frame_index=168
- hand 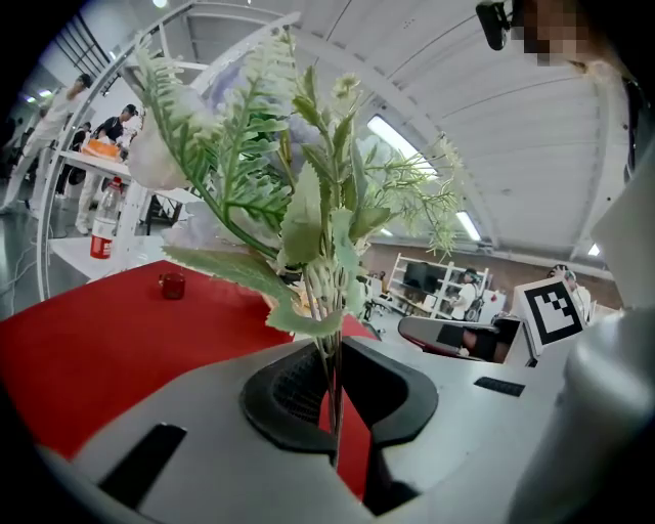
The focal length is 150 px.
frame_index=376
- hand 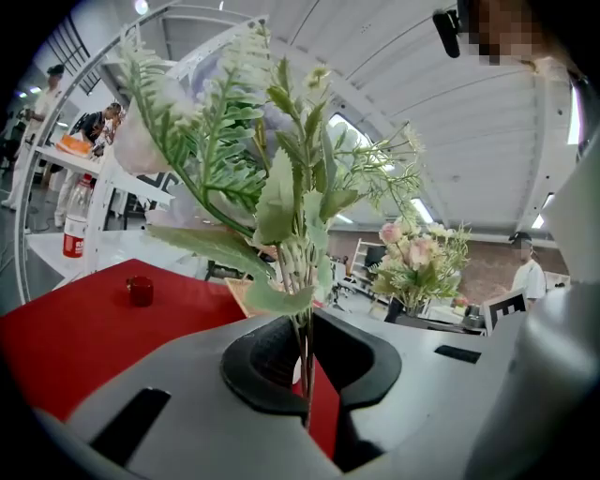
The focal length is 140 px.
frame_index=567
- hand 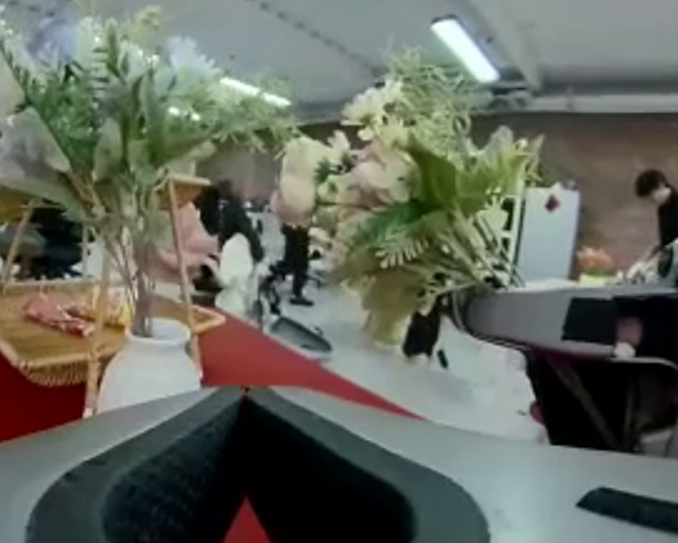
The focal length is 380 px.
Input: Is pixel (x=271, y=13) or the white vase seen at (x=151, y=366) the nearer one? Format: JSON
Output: {"answer": "white vase seen at (x=151, y=366)"}
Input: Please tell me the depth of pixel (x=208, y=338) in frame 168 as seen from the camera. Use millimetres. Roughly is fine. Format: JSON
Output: {"answer_mm": 220}
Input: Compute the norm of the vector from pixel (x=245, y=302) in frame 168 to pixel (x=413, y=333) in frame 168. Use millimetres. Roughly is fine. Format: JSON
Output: {"answer_mm": 447}
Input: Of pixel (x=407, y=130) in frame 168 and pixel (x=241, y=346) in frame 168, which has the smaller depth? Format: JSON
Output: {"answer": "pixel (x=241, y=346) in frame 168"}
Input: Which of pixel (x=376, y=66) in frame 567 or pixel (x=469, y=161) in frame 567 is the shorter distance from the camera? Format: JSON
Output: {"answer": "pixel (x=469, y=161) in frame 567"}
